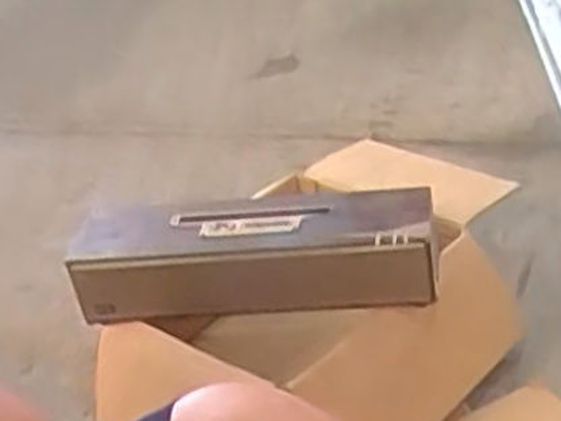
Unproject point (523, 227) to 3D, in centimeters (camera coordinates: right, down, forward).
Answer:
(34.0, 2.5, 123.3)

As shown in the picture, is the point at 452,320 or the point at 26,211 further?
the point at 26,211

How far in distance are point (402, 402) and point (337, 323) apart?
0.109m

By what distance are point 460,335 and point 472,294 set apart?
0.057m

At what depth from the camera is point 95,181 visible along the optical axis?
67.74 inches

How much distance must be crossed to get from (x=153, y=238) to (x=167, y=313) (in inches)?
3.42

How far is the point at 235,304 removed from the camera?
987 millimetres

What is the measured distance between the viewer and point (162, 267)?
3.268 feet

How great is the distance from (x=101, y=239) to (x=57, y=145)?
975mm

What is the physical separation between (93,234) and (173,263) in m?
0.104

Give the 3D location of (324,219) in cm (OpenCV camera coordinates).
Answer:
(4.8, 1.0, 98.5)

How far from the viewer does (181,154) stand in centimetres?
181.4

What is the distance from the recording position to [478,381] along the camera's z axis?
3.258ft

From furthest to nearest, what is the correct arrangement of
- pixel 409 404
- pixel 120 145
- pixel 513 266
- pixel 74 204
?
pixel 120 145
pixel 74 204
pixel 513 266
pixel 409 404

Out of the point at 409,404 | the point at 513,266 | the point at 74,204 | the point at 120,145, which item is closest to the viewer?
the point at 409,404

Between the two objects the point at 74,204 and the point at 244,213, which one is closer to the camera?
the point at 244,213

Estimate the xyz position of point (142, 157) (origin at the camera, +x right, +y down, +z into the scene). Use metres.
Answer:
(-0.266, -0.105, 1.802)

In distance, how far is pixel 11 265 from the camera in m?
1.555

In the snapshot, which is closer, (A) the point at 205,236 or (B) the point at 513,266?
(A) the point at 205,236

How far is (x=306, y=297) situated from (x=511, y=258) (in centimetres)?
37.9

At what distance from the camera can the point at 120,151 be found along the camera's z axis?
72.69 inches

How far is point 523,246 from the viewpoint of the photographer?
1213mm

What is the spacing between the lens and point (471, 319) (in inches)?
39.73
